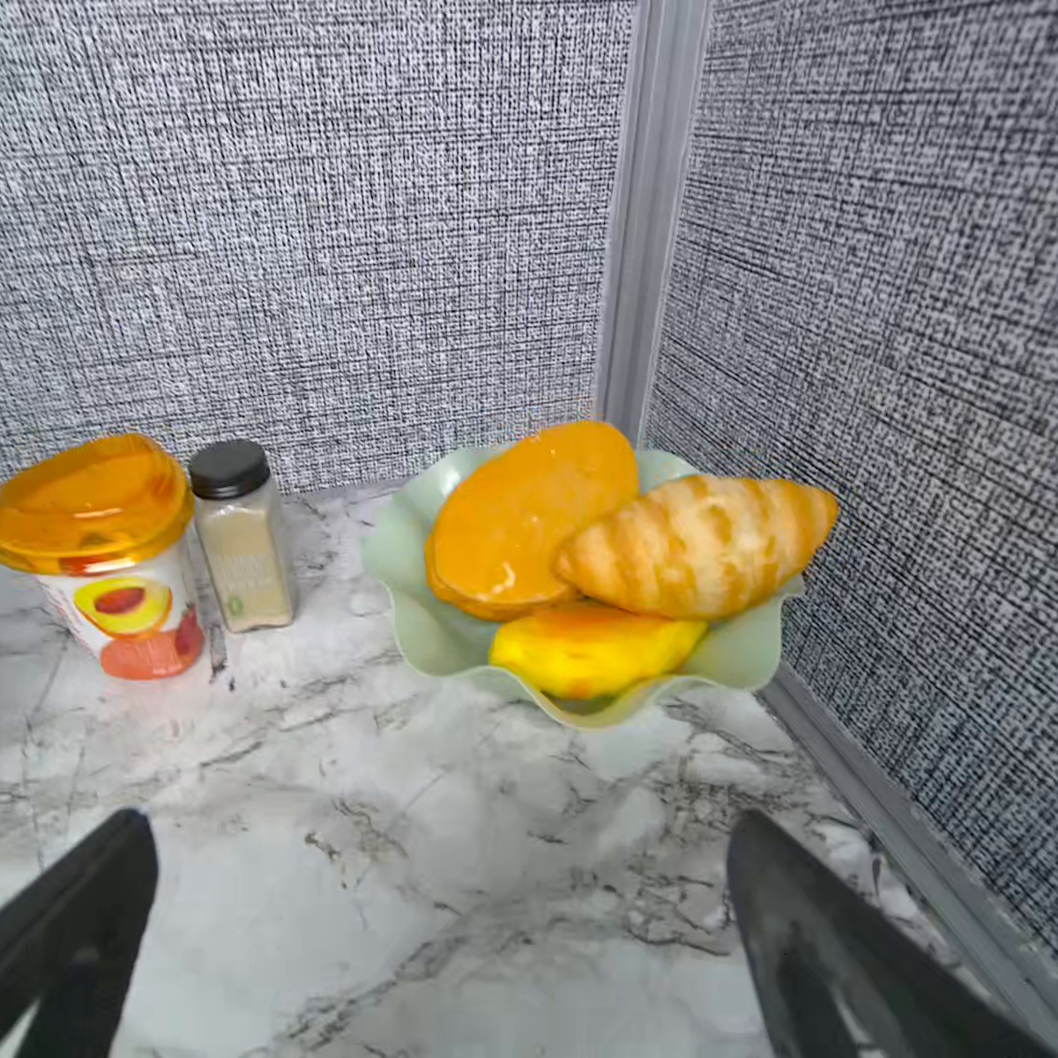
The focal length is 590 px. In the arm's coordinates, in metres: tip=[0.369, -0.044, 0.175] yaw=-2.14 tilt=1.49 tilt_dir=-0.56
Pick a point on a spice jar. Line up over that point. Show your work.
Spice jar: pixel (245, 541)
Going straight down, the gripper lands: below the picture
Error right in the picture ≈ -0.121 m
Error up in the picture ≈ 0.229 m
Picture right, in the arm's axes = (cos(yaw), sin(yaw)) = (cos(-2.14), sin(-2.14)) = (-0.539, -0.842)
Picture up, in the arm's axes = (-sin(yaw), cos(yaw)) = (0.842, -0.539)
Move = error right * picture right + error up * picture up = -0.121 * (-0.539, -0.842) + 0.229 * (0.842, -0.539) = (0.258, -0.022) m
Target = tip + move = (0.369, -0.044) + (0.258, -0.022) = (0.627, -0.066) m
Length of the move = sqrt(0.258^2 + (-0.022)^2) = 0.259 m
Lined up before moving (within 0.02 m)? 0.259 >= 0.02, so no
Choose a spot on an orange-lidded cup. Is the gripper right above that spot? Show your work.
Orange-lidded cup: pixel (103, 558)
Going straight down, the gripper lands: below the picture
Error right in the picture ≈ -0.169 m
Error up in the picture ≈ 0.177 m
Picture right, in the arm's axes = (cos(yaw), sin(yaw)) = (cos(-2.14), sin(-2.14)) = (-0.539, -0.842)
Picture up, in the arm's axes = (-sin(yaw), cos(yaw)) = (0.842, -0.539)
Move = error right * picture right + error up * picture up = -0.169 * (-0.539, -0.842) + 0.177 * (0.842, -0.539) = (0.240, 0.047) m
Target = tip + move = (0.369, -0.044) + (0.240, 0.047) = (0.609, 0.003) m
Length of the move = sqrt(0.240^2 + 0.047^2) = 0.245 m
Lined up (within 0.02 m)? 0.245 >= 0.02, so no
